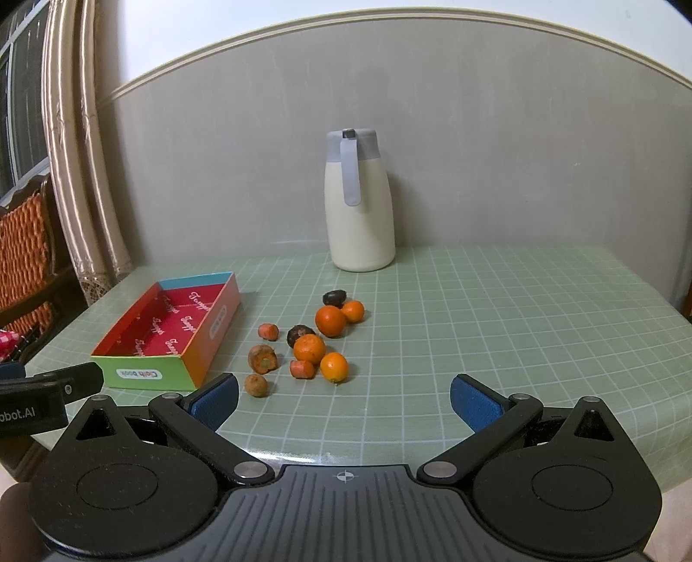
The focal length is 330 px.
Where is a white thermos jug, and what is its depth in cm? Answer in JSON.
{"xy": [357, 186], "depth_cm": 49.0}
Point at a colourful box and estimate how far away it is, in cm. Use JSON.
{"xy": [164, 344], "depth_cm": 44.8}
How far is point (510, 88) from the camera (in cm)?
52.1
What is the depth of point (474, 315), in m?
0.443
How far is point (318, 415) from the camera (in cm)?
31.7
